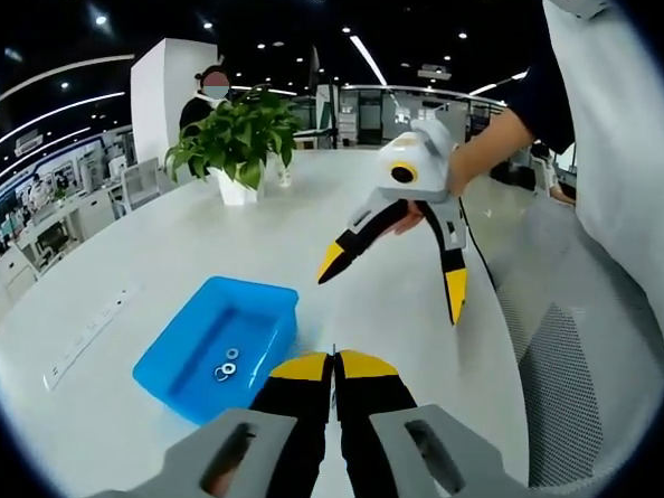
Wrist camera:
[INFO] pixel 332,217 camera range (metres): 0.54
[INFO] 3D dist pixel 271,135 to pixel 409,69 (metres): 5.77
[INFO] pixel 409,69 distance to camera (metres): 4.21
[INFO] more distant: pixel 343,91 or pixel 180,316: pixel 343,91
